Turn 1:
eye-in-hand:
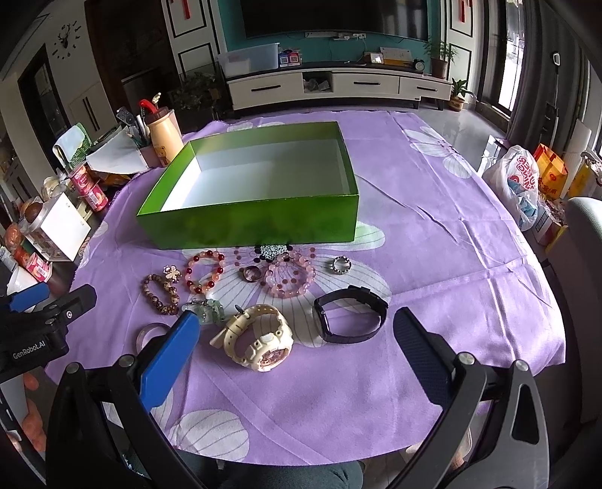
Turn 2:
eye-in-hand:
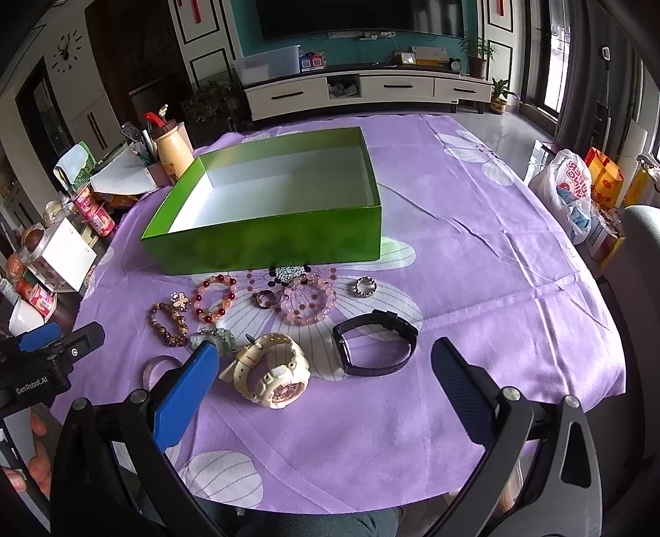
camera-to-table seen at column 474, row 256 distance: 10.1 inches
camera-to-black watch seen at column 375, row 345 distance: 8.4 inches
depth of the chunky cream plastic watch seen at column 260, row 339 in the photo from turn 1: 6.9 inches
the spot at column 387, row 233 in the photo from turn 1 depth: 11.0 inches
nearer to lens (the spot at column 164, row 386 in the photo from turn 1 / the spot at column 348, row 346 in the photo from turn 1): the spot at column 164, row 386 in the photo from turn 1
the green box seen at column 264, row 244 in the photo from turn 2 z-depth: 9.9 inches
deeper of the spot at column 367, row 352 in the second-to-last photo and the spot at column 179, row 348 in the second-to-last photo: the spot at column 367, row 352 in the second-to-last photo
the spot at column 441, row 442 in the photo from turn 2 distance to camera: 5.9 inches
